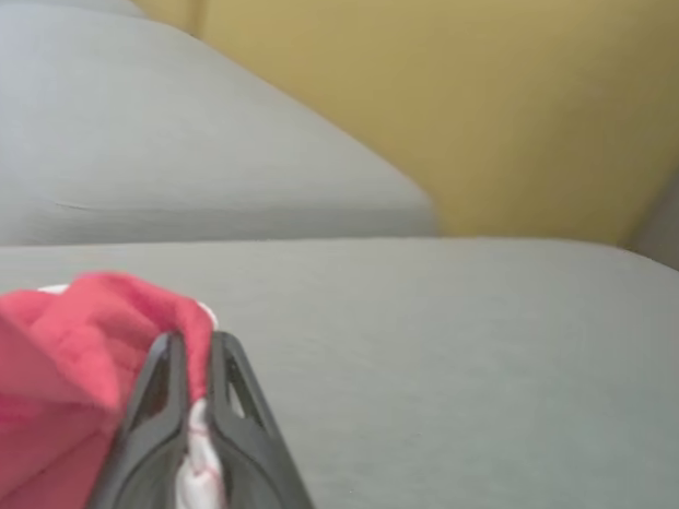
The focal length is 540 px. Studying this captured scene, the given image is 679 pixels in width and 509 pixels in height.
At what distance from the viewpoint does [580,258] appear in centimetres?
62.7

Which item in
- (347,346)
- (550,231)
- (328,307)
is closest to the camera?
(347,346)

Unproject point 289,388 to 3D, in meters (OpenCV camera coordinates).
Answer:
(-0.025, 0.069, 0.276)

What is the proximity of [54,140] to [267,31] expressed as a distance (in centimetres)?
76.8

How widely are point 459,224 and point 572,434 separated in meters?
0.513

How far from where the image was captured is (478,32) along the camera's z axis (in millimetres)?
798

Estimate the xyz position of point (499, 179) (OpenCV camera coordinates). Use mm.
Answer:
(198, -94, 778)

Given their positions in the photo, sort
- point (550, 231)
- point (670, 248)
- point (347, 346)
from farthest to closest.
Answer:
point (670, 248) → point (550, 231) → point (347, 346)

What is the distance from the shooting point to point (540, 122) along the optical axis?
0.742m

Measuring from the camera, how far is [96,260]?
33.9 centimetres

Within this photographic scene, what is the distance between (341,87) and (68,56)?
473 mm

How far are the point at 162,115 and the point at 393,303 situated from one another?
0.439 metres

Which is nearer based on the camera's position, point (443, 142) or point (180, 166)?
point (180, 166)

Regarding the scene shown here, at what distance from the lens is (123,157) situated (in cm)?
55.2

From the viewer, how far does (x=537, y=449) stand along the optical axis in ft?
0.984

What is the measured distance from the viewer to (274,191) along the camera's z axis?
2.028 feet

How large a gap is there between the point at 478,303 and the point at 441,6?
571 mm

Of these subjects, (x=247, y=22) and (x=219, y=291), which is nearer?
(x=219, y=291)

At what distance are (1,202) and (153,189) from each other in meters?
0.164

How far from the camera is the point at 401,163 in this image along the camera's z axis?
0.890m

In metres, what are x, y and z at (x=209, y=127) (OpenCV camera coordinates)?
(-0.165, -0.164, 0.684)

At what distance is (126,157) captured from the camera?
0.555 metres

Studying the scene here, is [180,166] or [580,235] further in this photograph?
[580,235]
